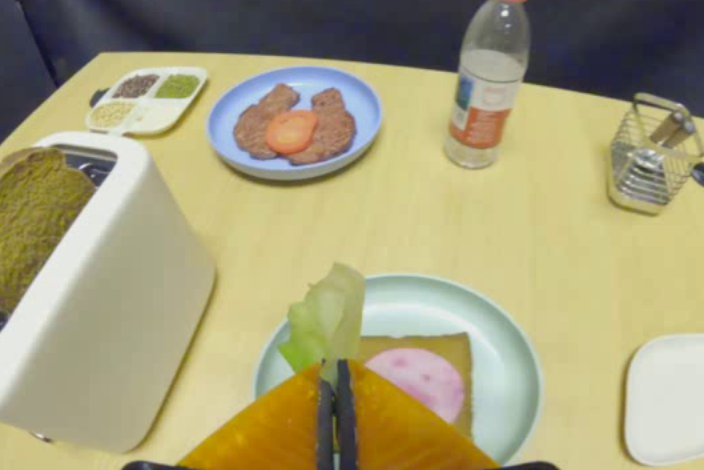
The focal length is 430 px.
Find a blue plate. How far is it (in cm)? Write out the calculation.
Pixel: (308, 76)
Endpoints: (209, 137), (381, 109)
Size in the image = sqrt((381 - 209)**2 + (137 - 109)**2) = 174 px
Physical size ~ 20.8 cm
Distance from the camera = focal length * physical size / size in the image = 430 * 20.8 / 174 = 51.4 cm
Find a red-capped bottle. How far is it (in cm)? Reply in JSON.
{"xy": [497, 36], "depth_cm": 34.4}
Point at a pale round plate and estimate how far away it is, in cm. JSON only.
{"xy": [414, 302], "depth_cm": 33.0}
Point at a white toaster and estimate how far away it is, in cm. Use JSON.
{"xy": [64, 366], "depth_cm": 16.8}
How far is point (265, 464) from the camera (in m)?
0.07
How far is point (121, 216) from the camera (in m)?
0.21
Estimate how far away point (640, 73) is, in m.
0.64
